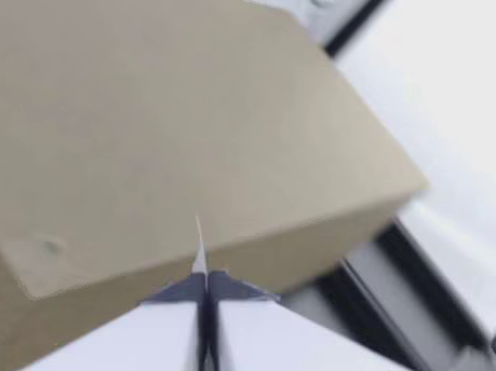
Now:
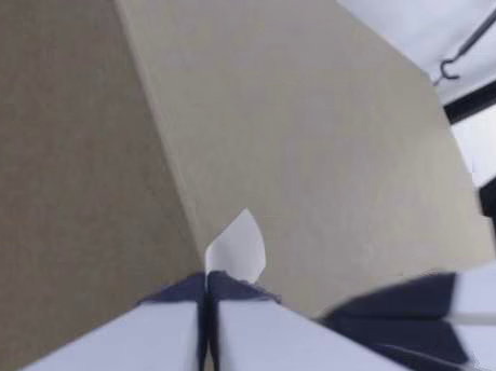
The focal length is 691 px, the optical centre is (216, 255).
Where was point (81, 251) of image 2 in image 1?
out of view
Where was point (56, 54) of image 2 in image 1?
out of view
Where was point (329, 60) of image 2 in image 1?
[151, 40]
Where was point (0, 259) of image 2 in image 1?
out of view
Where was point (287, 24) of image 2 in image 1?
[94, 21]
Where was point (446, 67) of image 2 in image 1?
[323, 0]
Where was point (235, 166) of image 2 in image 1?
[33, 163]
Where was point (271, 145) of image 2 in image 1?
[79, 134]
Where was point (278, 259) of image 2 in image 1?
[94, 228]
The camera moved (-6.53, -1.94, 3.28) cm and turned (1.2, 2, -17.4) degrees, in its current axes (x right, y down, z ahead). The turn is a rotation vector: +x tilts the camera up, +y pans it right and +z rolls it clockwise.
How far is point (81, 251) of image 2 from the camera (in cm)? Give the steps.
Match in image 1: out of view, so can't triangulate
Depth by eye ≈ 19.2 cm
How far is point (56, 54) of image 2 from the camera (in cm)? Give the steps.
Match in image 1: out of view, so can't triangulate
Depth by eye ≈ 19.6 cm
